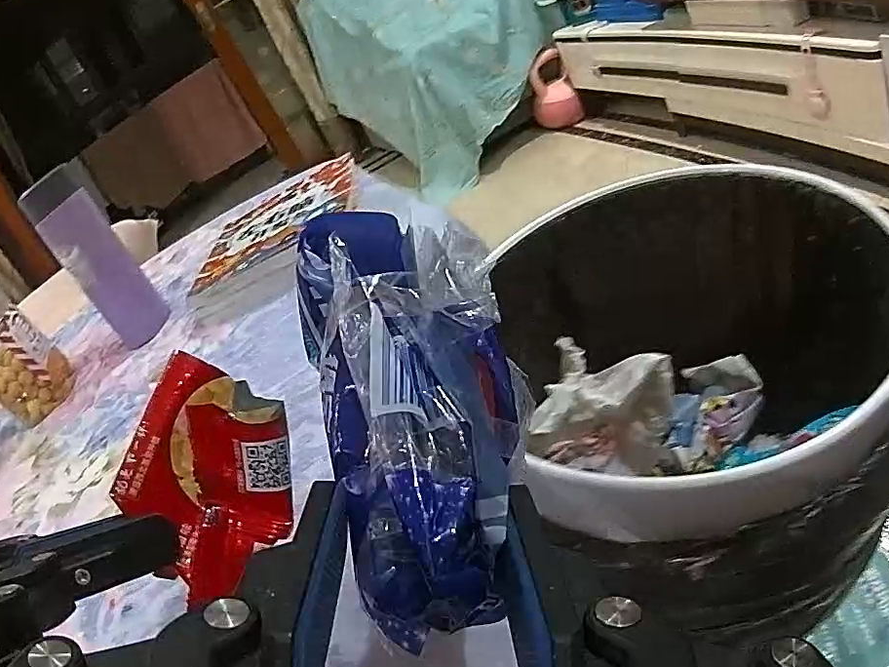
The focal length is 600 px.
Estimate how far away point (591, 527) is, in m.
0.17
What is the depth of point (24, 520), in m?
0.38
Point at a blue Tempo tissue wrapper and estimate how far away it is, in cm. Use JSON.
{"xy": [399, 315], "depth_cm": 12.3}
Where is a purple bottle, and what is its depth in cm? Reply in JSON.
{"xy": [62, 210], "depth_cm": 48.1}
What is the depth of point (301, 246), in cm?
15.6
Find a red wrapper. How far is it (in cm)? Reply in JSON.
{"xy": [204, 465], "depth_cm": 18.1}
